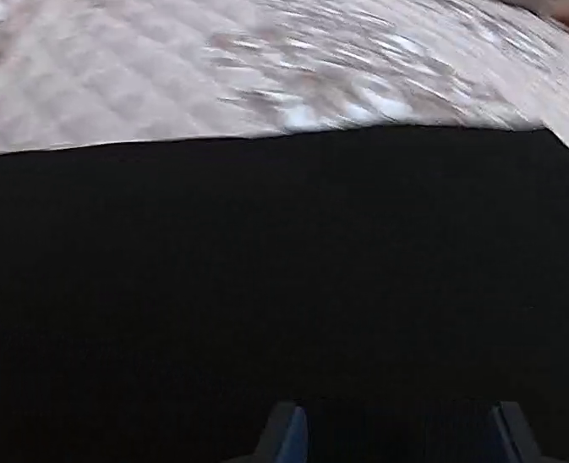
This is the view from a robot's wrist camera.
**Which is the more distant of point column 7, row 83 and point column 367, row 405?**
point column 7, row 83

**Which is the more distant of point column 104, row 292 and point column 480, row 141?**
point column 480, row 141

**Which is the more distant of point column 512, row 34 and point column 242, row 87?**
point column 512, row 34

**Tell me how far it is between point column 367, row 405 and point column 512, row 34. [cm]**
around 41.6 cm

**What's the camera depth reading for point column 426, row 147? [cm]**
around 25.0 cm

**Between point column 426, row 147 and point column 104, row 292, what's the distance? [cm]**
around 16.6 cm

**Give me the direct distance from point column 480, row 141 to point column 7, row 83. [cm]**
around 27.2 cm

